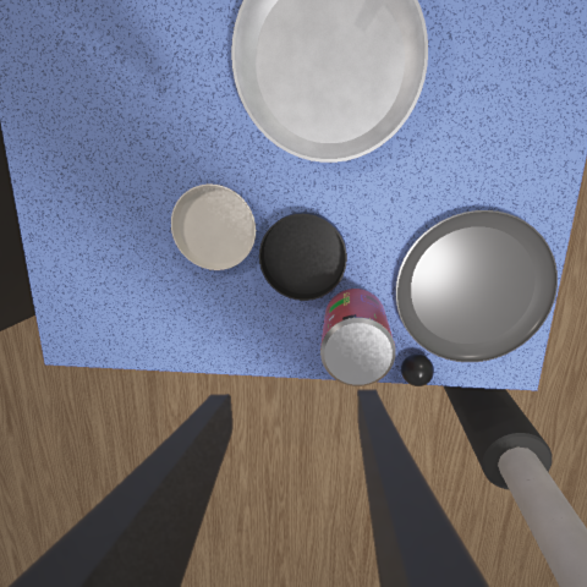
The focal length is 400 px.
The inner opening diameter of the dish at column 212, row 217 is 95 millimeters.
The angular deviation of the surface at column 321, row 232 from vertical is 90 degrees.
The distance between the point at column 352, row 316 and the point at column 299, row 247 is 125 millimeters.
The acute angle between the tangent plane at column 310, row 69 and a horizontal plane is 0 degrees.
